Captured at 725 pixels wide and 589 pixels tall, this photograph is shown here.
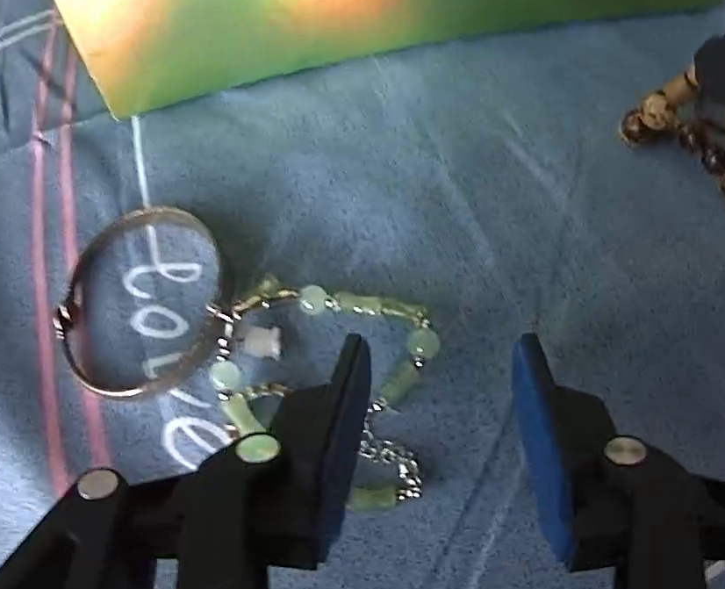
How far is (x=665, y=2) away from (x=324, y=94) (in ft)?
0.518

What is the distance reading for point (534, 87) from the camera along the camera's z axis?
0.180 metres

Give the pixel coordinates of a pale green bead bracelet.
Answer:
[349,309]

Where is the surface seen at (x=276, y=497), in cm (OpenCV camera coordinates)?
(-1.3, 3.0, 7.6)

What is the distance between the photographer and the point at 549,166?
0.165m

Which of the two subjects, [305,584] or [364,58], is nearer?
[305,584]

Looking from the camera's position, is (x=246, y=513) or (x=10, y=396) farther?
(x=10, y=396)

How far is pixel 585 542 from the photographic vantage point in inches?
2.59

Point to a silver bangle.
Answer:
(143, 304)

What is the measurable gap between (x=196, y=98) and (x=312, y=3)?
59mm

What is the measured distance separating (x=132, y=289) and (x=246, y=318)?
0.131ft

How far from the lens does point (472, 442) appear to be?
13.2 cm

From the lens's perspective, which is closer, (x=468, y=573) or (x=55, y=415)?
(x=468, y=573)

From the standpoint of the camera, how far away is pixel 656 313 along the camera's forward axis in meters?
0.141

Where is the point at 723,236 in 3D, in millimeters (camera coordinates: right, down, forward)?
(118, -16, 148)

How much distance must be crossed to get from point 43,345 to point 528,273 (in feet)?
0.500

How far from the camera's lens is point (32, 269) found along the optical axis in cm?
16.4

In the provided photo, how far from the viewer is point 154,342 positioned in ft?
0.494

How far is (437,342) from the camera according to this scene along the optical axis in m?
0.145
